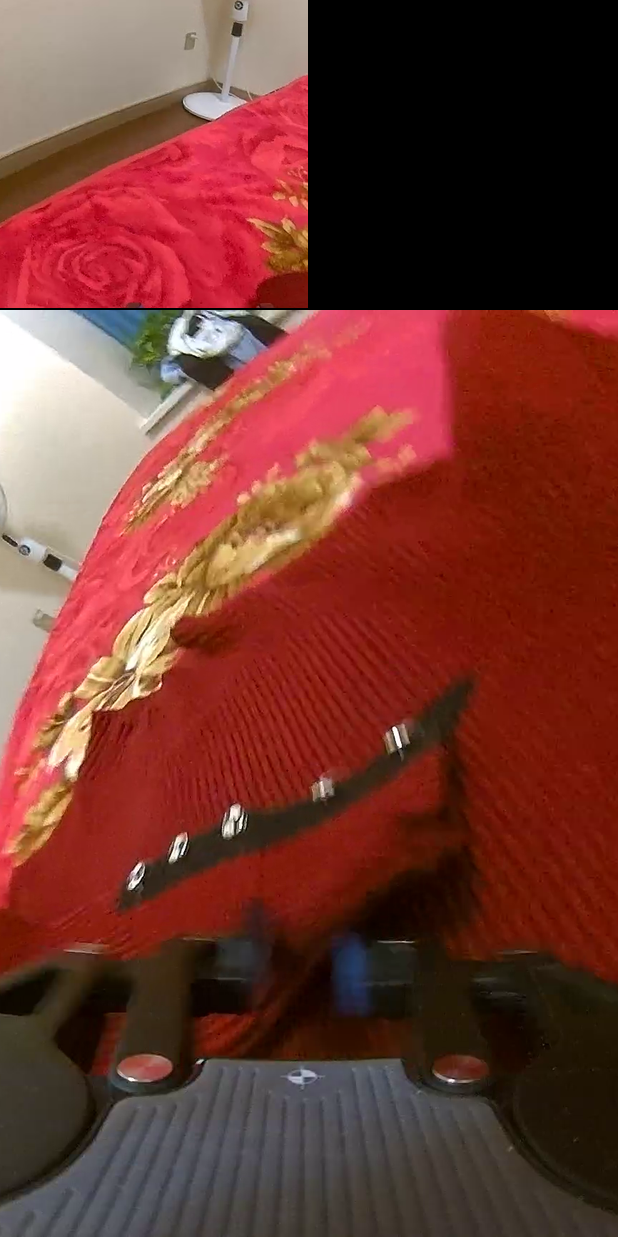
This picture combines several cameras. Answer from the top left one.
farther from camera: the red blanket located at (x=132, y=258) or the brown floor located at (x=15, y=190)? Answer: the brown floor
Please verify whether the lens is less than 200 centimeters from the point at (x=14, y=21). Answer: yes
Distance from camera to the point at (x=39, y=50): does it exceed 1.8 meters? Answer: no
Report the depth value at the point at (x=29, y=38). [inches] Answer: around 48.2 inches
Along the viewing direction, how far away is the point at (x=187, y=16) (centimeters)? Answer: around 185.7 centimeters
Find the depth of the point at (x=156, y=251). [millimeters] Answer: around 368 millimeters
